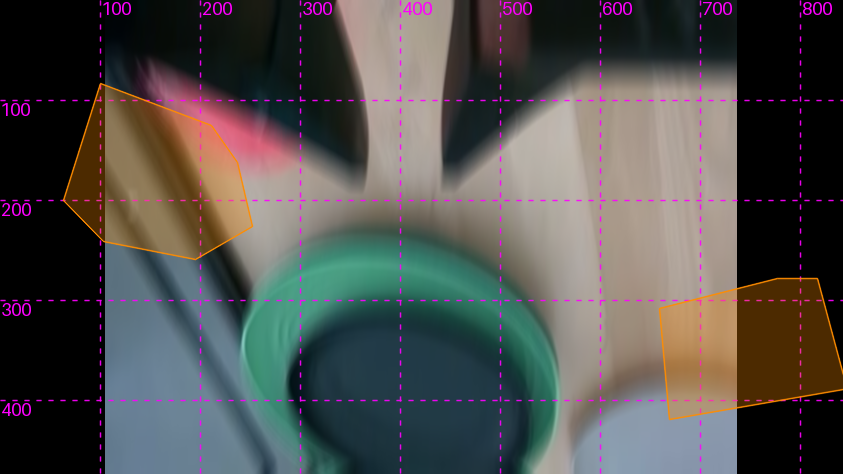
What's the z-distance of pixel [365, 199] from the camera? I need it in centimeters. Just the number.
32.9
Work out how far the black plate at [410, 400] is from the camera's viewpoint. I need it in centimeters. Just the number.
35.1
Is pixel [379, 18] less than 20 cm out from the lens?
No.
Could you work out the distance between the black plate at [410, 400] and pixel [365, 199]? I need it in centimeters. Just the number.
16.9
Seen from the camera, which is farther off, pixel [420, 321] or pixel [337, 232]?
pixel [337, 232]
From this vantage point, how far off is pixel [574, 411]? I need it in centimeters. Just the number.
36.7
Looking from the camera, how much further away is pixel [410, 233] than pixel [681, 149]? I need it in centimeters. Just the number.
7.2
